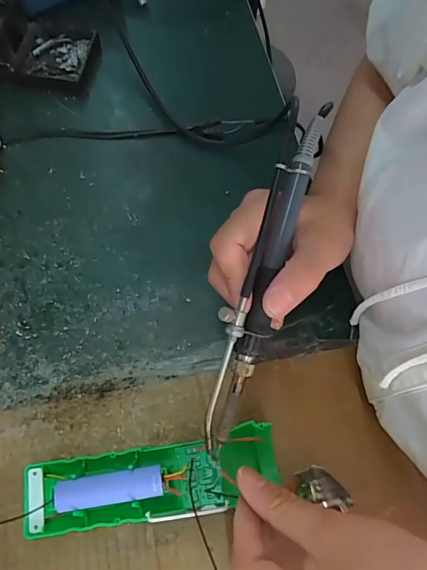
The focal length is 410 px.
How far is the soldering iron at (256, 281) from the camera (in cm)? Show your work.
Edge pixels: (326, 103), (211, 456)
Physical span parallel to the image plane ~ 21.2 cm
Span in the image = sqrt((326 - 211)**2 + (456 - 103)**2) = 371 px
Depth = focal length * physical span / span in the image = 410 * 21.2 / 371 = 23.4 cm
